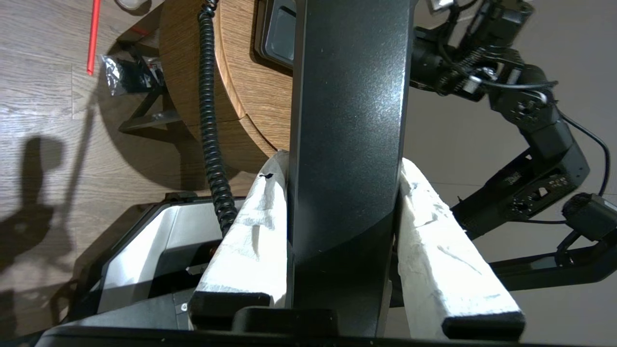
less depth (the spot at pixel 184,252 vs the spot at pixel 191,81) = the spot at pixel 191,81
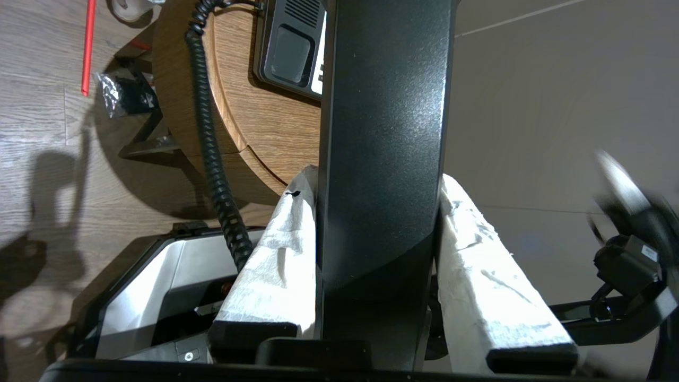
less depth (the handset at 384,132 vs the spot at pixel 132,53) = the handset at 384,132
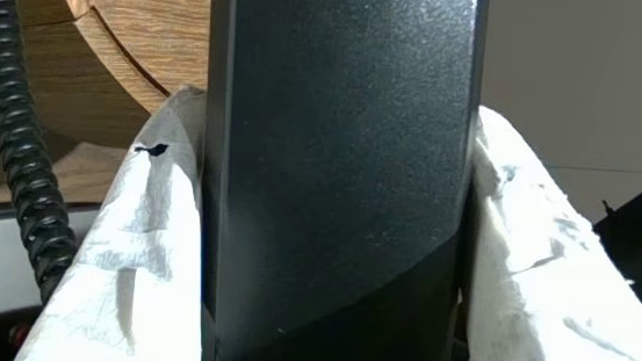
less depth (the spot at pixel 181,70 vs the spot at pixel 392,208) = the spot at pixel 392,208
